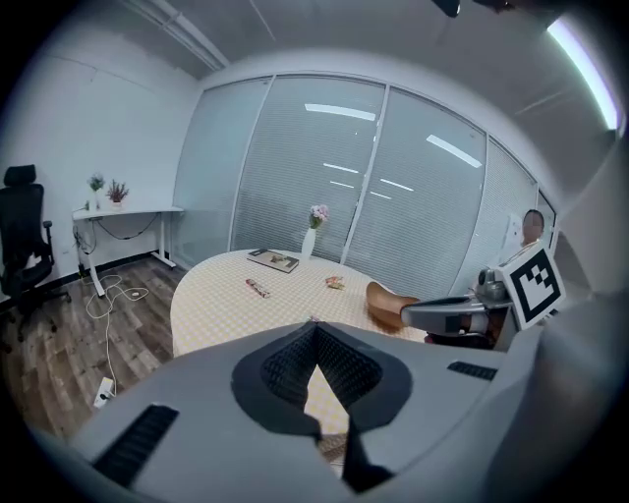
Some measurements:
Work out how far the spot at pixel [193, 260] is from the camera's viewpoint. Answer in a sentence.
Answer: The estimated depth of the spot at pixel [193, 260] from the camera is 59.1 in.
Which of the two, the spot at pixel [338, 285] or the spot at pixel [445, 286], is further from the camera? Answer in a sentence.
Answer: Comparing the spot at pixel [445, 286] and the spot at pixel [338, 285], the more distant object is the spot at pixel [445, 286].
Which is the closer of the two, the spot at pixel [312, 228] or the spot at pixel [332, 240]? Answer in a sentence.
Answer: Comparing how far the spot at pixel [312, 228] and the spot at pixel [332, 240] are from the camera, the nearer is the spot at pixel [312, 228].
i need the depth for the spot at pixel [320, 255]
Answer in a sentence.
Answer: The spot at pixel [320, 255] appears at a camera distance of 48.9 in.
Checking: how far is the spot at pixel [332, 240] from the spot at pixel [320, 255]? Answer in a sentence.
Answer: In the real scene, the spot at pixel [332, 240] and the spot at pixel [320, 255] are separated by 6.5 in, point to point.
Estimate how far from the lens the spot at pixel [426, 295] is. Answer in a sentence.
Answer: The spot at pixel [426, 295] sits 44.5 in from the camera.
